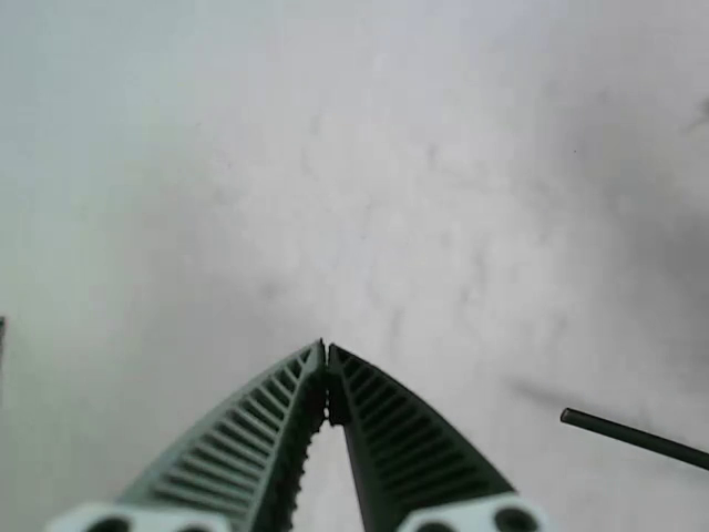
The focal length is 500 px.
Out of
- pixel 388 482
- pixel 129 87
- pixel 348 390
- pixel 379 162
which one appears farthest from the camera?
pixel 129 87

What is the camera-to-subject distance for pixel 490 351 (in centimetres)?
16.4

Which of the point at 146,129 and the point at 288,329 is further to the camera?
the point at 146,129

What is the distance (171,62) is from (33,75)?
62 mm

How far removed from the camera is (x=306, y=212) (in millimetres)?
183

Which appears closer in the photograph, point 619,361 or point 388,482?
point 388,482

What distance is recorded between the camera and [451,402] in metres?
0.16

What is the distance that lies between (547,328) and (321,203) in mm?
87

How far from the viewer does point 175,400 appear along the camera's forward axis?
0.579ft

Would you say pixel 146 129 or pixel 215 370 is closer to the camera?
pixel 215 370

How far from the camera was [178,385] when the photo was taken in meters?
0.18

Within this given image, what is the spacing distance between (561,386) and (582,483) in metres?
0.03

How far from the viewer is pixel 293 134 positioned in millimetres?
190

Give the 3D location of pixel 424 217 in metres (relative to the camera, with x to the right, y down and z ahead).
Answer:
(0.029, -0.015, 0.176)

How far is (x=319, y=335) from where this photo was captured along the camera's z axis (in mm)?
173

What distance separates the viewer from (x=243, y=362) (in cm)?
17.6

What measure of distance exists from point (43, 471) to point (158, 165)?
0.12 meters

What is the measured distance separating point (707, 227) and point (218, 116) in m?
0.17

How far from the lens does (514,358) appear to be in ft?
0.53

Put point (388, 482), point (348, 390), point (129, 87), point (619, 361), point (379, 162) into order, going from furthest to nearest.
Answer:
point (129, 87)
point (379, 162)
point (619, 361)
point (348, 390)
point (388, 482)

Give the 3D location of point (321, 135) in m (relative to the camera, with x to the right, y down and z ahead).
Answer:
(-0.008, -0.046, 0.188)

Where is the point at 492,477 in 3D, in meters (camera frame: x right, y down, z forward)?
(0.024, 0.035, 0.083)
